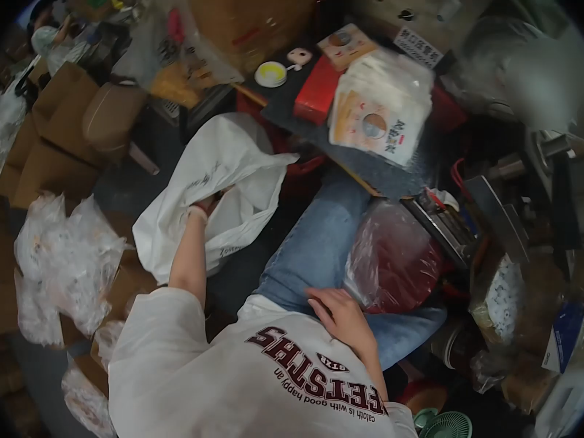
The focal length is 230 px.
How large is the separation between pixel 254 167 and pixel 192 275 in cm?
26.5

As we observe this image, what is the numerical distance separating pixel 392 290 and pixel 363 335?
32.7 cm

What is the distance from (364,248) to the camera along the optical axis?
1.785 feet

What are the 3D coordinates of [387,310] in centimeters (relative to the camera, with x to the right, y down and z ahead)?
(26.8, 25.5, 55.3)

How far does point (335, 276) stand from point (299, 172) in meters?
0.324

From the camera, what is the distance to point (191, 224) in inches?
17.72

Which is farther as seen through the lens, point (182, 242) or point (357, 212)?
point (357, 212)

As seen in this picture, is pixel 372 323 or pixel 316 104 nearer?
pixel 316 104

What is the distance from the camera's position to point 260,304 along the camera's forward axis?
45.3 cm

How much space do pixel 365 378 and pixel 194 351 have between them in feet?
0.777

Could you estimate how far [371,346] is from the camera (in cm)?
32.1

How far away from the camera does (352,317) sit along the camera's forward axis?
322mm

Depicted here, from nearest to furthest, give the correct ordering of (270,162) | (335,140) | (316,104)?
1. (316,104)
2. (335,140)
3. (270,162)

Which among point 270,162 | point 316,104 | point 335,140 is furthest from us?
point 270,162

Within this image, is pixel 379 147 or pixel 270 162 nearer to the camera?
pixel 379 147

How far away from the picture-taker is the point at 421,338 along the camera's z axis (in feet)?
1.553

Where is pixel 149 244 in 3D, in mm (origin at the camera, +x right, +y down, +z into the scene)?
(-323, 55, 434)

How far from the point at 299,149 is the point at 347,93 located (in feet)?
1.195

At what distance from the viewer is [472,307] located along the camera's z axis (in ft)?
1.072

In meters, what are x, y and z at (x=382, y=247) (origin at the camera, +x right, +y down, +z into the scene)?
(0.311, 0.096, 0.730)

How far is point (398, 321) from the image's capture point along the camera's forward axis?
49.3cm

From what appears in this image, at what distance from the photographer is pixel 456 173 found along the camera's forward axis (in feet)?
1.027

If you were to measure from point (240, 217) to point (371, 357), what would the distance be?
1.506ft
